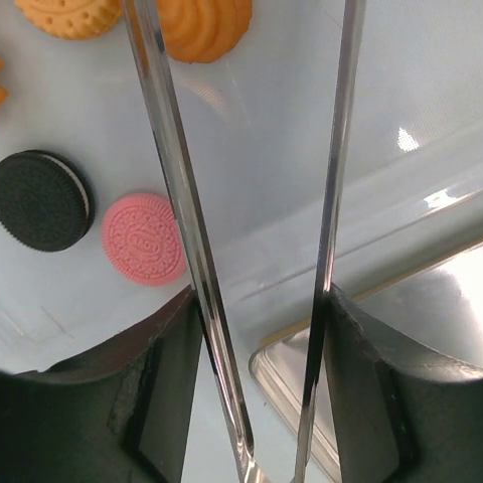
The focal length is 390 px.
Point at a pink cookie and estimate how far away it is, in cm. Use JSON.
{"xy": [140, 238], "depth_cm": 17.7}
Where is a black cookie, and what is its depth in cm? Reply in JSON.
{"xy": [42, 201], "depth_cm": 17.2}
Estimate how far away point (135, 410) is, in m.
0.073
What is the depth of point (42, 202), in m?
0.172
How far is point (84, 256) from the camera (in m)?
0.196
